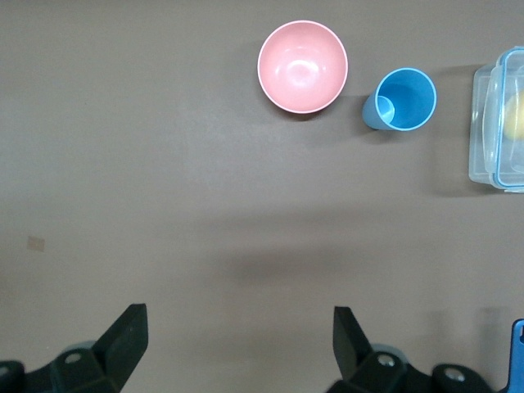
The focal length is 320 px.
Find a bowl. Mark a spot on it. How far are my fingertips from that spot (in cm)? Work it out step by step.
Where the fingertips would meet: pixel (243, 313), depth ≈ 16.4 cm
Bowl: pixel (303, 67), depth ≈ 50.5 cm
Ahead = object depth - fingertip depth = 50.5 - 16.4 = 34.1 cm
Right of the fingertips ≈ 7.4 cm
Down from the fingertips ≈ -26.8 cm
Total distance = √(ahead² + right² + down²) = √(34.1² + 7.4² + (-26.8)²) = 44.0 cm
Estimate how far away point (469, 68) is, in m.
0.52
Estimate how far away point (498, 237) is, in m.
0.55
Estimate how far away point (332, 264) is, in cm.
55.3
